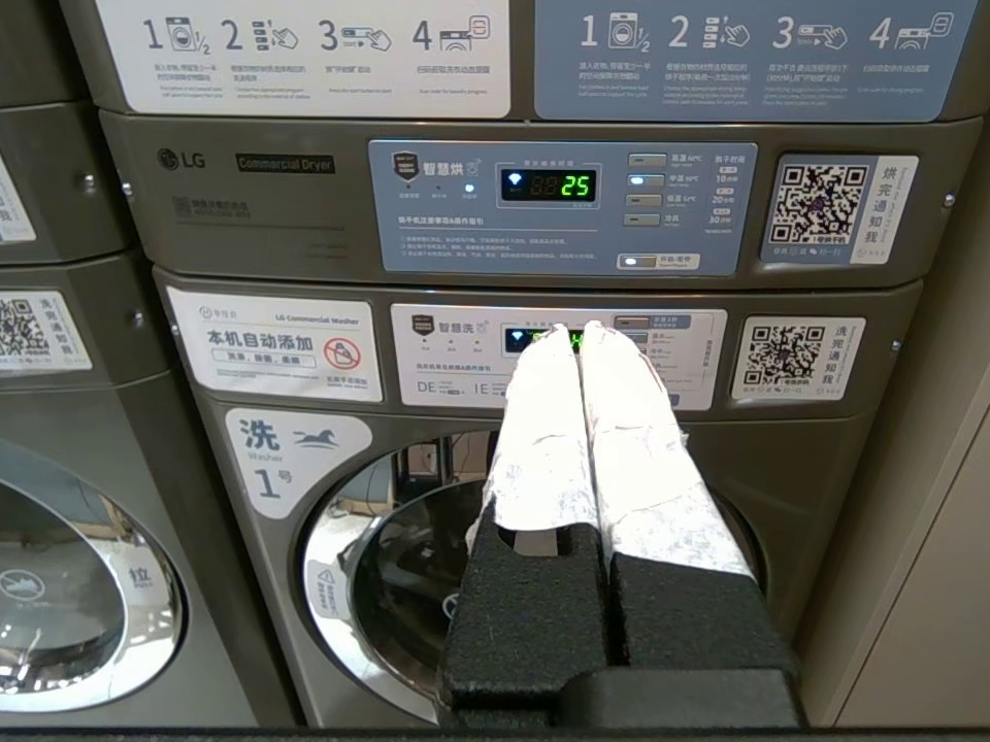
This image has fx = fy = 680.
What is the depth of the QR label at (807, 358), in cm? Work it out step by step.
Physical size ≈ 10.4 cm
Edges: (738, 358), (855, 358)
Size in pixels = 855 - 738 = 117 px
Distance from the camera = focal length × physical size / size in pixels = 680 × 10.4 / 117 = 60.4 cm
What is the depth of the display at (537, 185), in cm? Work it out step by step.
Physical size ≈ 6.9 cm
Edges: (501, 185), (595, 185)
Size in pixels = 595 - 501 = 94 px
Distance from the camera = focal length × physical size / size in pixels = 680 × 6.9 / 94 = 49.9 cm
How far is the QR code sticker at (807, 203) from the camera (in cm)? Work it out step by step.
Physical size ≈ 6.4 cm
Edges: (775, 203), (860, 205)
Size in pixels = √((860 - 775)² + (205 - 203)²) = 85 px
Distance from the camera = focal length × physical size / size in pixels = 680 × 6.4 / 85 = 51.2 cm
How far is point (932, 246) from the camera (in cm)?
54.9
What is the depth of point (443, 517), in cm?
72.2
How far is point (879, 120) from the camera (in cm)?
47.7
